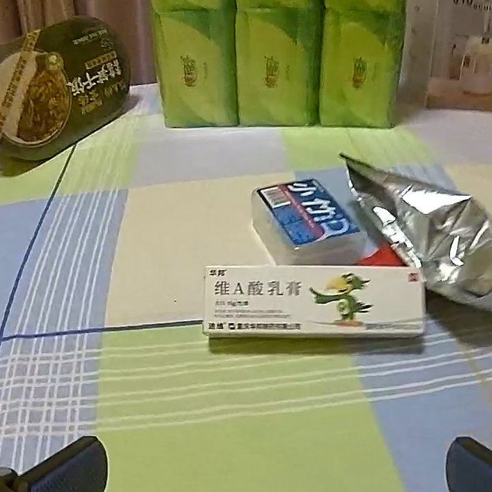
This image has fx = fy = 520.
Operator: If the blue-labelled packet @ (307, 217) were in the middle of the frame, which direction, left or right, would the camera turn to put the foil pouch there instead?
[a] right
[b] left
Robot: [a] right
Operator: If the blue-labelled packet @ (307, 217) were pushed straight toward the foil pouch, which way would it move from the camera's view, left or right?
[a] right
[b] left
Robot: [a] right
